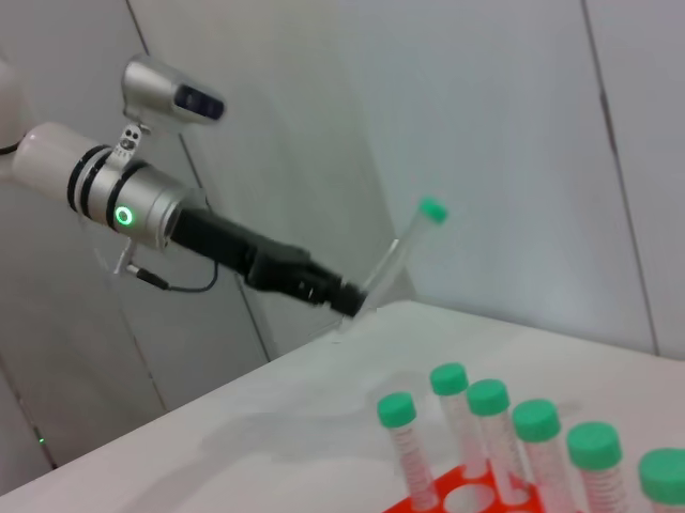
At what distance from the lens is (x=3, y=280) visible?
1540mm

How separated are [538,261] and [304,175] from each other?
605 millimetres

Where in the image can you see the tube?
(395, 258)

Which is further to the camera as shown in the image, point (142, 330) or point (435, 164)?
point (142, 330)

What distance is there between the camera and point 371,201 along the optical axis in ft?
3.292

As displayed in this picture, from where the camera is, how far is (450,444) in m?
0.549

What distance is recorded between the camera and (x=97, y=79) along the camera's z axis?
5.091ft

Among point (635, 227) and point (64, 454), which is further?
point (64, 454)

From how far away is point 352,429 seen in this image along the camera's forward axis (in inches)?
24.44

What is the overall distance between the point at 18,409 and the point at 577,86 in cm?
153.6

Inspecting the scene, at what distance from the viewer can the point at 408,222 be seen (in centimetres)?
84.0

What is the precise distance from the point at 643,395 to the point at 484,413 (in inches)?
10.41

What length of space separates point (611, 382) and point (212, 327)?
132.9cm

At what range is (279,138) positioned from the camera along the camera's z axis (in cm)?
119.8

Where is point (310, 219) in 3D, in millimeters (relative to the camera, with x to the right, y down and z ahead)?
(-74, -74, 1226)

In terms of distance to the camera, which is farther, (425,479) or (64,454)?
(64,454)

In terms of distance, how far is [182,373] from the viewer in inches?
68.01

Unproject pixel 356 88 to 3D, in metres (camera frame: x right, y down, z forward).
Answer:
(0.009, -0.215, 0.818)
